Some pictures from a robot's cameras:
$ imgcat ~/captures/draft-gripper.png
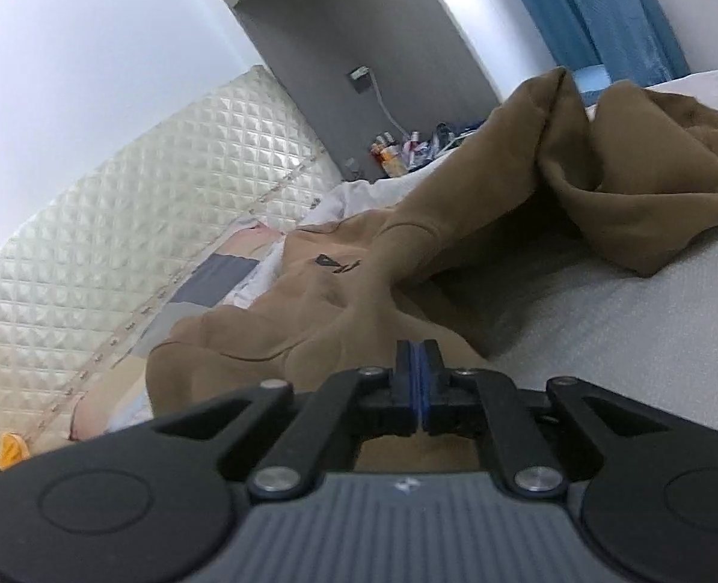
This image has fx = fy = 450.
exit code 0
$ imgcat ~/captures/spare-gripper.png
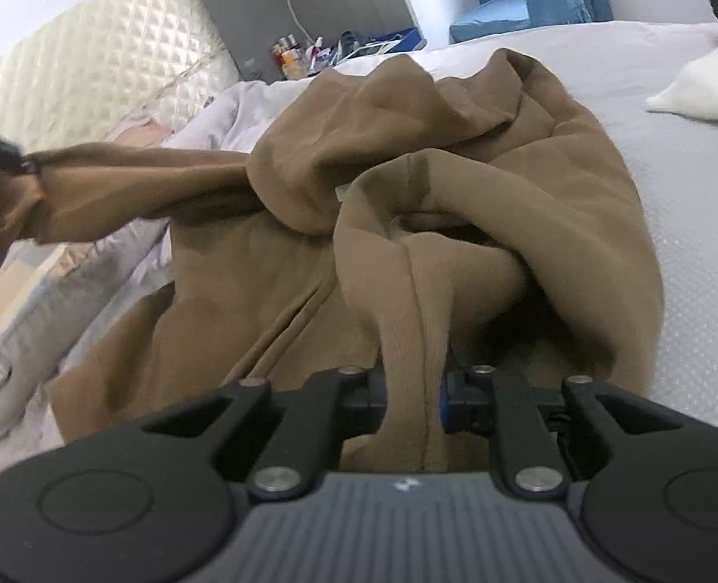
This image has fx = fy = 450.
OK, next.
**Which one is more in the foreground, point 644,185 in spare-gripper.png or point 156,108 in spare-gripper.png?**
point 644,185 in spare-gripper.png

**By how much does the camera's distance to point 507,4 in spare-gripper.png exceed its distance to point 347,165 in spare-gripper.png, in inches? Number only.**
49.5

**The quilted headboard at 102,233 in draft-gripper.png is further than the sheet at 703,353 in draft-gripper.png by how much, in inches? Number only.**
29.6

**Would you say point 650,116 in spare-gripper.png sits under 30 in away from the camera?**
Yes.

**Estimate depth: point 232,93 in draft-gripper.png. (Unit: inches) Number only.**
49.8

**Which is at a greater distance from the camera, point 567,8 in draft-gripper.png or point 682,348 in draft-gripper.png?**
point 567,8 in draft-gripper.png

